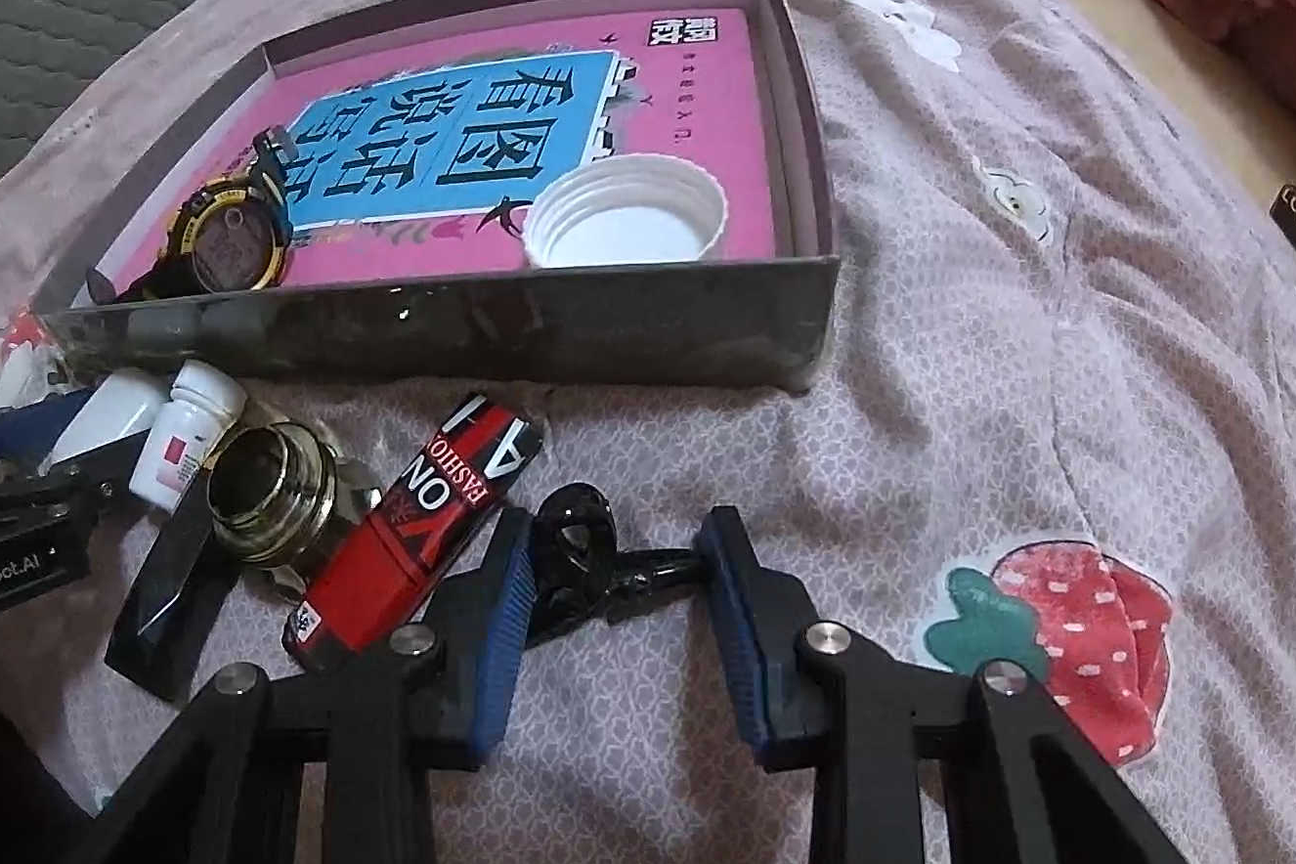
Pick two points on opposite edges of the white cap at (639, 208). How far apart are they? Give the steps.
Actual size ≈ 5.0 cm
Opposite edges: (528, 213), (727, 205)
Size in pixels = sqrt((727 - 528)^2 + (213 - 205)^2) = 199 px
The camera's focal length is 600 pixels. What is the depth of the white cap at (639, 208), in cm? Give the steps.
Distance from the camera = focal length * actual size / size in pixels = 600 * 5.0 / 199 = 15.1 cm
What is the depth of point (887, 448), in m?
0.117
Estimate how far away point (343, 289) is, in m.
0.124
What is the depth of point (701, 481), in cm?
12.5
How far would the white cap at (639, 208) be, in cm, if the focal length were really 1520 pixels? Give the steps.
Distance from the camera = focal length * actual size / size in pixels = 1520 * 5.0 / 199 = 38.2 cm
